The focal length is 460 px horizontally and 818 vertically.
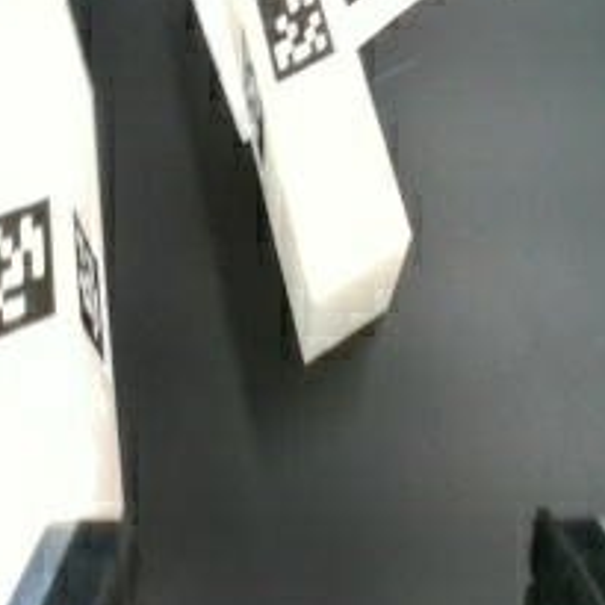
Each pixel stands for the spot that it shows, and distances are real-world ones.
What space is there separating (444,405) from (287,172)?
65mm

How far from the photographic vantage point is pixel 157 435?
142 mm

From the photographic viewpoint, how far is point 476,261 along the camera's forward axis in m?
0.160

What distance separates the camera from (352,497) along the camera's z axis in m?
0.140

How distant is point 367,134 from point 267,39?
0.035 meters

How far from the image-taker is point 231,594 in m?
0.133

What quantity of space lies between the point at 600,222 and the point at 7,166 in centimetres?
18.9

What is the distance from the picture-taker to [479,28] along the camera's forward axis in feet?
0.601

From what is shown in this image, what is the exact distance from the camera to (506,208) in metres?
0.165

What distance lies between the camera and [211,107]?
0.169 m

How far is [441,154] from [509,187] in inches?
0.98

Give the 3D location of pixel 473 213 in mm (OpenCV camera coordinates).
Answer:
(61, -18, 164)

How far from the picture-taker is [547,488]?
144mm

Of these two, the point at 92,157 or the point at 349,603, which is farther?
the point at 92,157

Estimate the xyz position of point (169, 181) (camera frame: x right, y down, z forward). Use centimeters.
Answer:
(-4.6, -2.3, 16.1)

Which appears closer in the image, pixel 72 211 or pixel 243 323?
pixel 72 211

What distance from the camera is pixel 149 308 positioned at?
151 mm

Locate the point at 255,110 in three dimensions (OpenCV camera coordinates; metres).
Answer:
(-0.015, -0.034, 0.149)

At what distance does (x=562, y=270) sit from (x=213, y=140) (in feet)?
0.408

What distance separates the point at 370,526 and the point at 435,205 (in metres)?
0.068

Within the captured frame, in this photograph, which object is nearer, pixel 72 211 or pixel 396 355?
pixel 72 211
